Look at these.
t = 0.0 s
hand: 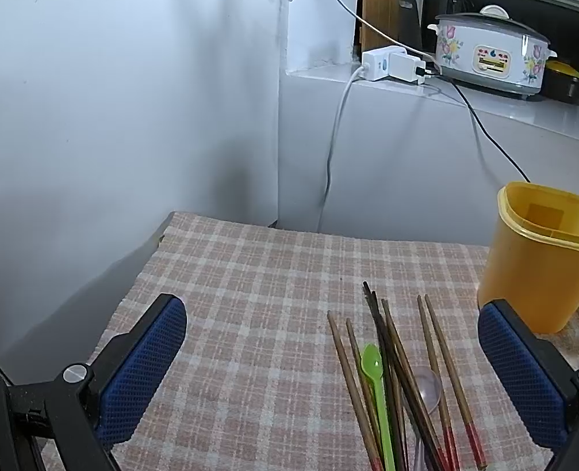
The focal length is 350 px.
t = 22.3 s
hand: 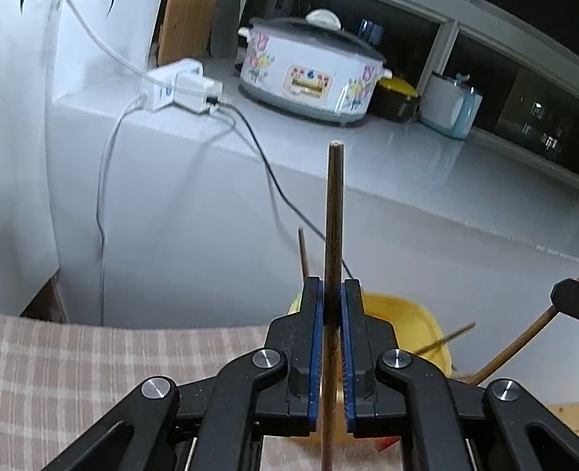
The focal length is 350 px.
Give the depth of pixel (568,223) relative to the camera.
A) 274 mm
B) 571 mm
B
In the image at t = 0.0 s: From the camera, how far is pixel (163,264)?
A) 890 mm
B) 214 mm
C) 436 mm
C
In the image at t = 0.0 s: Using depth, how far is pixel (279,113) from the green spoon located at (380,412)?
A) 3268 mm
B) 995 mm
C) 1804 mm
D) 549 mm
D
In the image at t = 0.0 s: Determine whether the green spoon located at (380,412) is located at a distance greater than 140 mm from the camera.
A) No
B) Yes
B
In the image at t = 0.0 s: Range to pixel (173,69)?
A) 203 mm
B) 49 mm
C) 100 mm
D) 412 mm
D
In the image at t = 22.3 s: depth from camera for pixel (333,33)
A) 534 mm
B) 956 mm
A
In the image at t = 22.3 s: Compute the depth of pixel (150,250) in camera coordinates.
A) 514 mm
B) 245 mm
A
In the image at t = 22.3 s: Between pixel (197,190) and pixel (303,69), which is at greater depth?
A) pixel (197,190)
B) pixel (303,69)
B
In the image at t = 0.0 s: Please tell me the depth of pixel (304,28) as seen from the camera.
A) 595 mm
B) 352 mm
A
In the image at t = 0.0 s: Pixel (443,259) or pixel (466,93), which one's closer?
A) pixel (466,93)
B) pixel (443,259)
B
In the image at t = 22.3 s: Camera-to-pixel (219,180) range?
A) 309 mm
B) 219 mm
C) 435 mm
C
